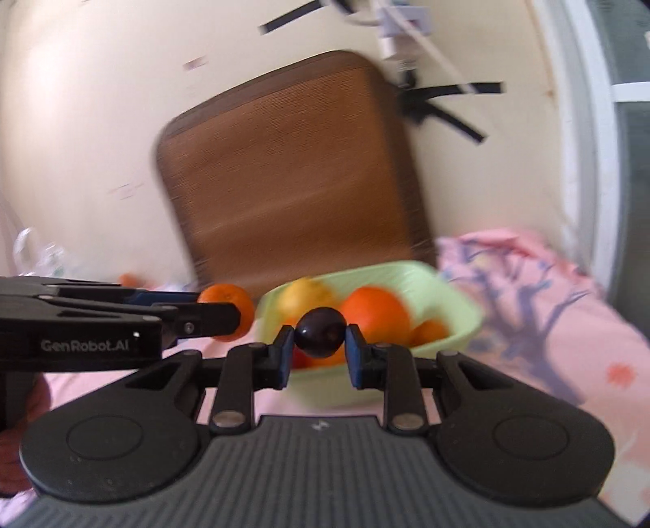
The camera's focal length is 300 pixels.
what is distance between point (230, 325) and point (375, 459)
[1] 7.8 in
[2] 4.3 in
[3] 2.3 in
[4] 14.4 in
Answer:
2
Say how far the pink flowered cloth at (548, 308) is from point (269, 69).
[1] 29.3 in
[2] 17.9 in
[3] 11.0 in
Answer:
2
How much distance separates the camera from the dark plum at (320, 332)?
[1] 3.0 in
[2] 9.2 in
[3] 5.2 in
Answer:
3
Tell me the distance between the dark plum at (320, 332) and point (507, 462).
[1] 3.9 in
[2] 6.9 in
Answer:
1
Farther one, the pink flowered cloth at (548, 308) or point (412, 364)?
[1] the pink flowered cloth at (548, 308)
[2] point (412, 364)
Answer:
1
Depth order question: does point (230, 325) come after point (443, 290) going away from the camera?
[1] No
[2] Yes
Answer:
1
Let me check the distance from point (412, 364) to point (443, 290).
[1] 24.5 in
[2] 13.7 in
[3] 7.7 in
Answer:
3
